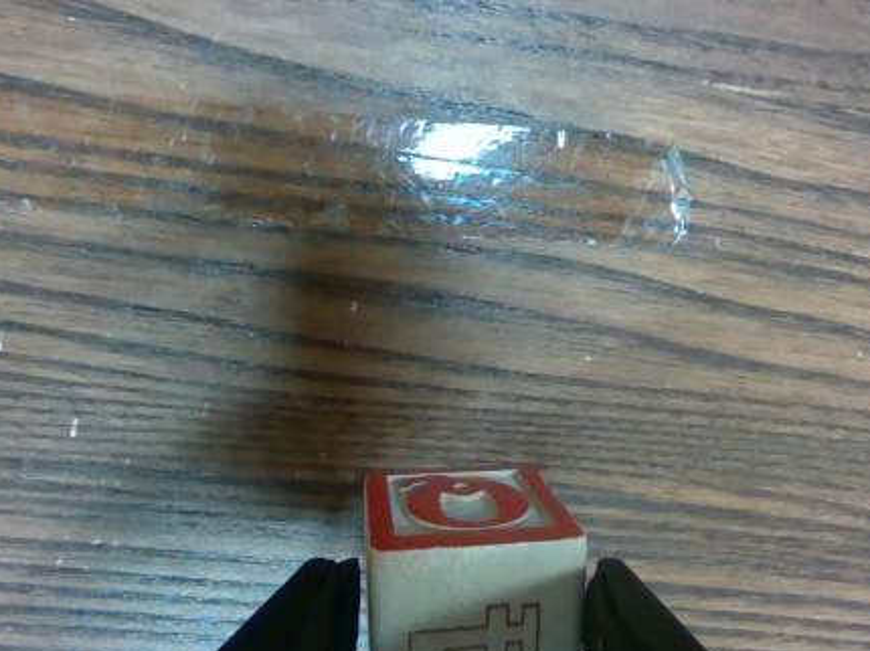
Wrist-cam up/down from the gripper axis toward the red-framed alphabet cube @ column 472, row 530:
Up
